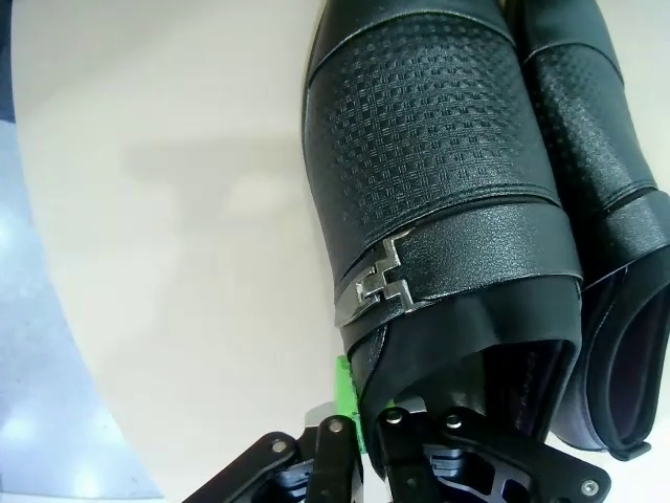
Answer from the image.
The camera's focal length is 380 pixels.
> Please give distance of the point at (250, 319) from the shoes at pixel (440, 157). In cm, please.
11.8 cm.
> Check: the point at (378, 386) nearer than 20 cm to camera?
Yes.
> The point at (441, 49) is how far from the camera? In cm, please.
11.1 cm.
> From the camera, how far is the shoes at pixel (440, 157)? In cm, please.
10.6 cm.
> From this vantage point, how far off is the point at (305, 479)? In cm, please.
9.4 cm.
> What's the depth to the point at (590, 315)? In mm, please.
134 mm.
